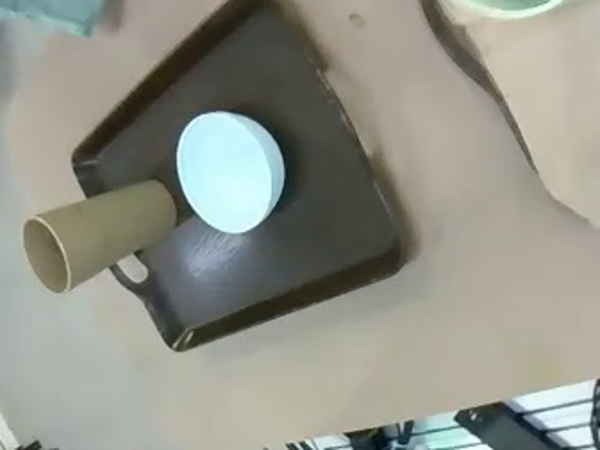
So how far away from us is the spot at pixel [590, 231] in this picture?
The spot at pixel [590, 231] sits about 46.6 centimeters away.
Determine the additional camera distance of the spot at pixel [243, 270] over the spot at pixel [495, 361].
Depth difference is 14.7 centimeters.
Which of the spot at pixel [179, 45] and the spot at pixel [25, 299] is the camera farther from?
The spot at pixel [25, 299], by depth.
Give the depth of the spot at pixel [295, 161] relative to the camera.
Roughly 60.9 centimeters.
Check whether the distance from the camera to the spot at pixel [416, 338] exceeds 100 centimeters.
no
